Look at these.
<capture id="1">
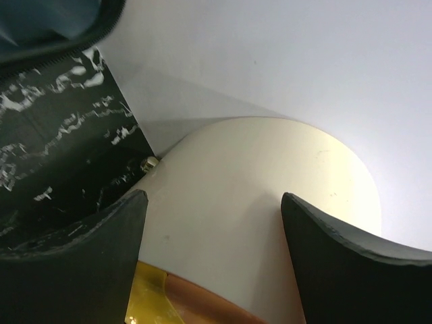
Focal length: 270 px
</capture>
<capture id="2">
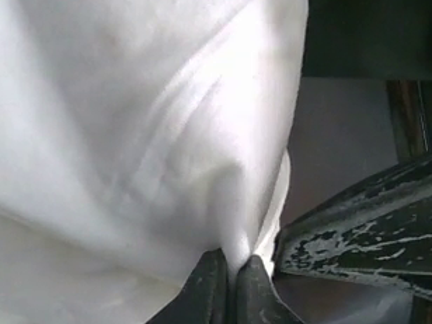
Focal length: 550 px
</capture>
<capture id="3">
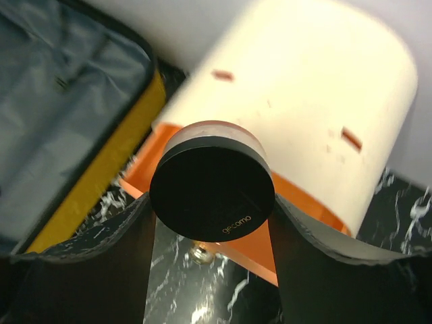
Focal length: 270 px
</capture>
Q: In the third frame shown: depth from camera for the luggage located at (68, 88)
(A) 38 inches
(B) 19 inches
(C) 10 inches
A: B
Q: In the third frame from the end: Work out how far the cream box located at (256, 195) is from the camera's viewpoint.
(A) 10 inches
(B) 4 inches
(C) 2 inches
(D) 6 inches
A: D
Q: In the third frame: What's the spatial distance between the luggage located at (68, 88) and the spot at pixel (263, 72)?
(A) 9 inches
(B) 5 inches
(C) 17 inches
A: C
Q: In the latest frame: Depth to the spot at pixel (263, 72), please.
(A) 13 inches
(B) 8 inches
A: B
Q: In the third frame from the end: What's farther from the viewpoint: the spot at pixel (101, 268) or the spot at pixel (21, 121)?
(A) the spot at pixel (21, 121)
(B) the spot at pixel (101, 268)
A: A
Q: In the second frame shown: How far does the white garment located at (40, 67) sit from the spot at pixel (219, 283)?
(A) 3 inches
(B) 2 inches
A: A
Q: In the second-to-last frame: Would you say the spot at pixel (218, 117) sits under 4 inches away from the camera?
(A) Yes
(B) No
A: B
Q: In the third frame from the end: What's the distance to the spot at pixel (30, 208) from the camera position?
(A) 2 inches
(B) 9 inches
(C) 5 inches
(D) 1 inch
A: B
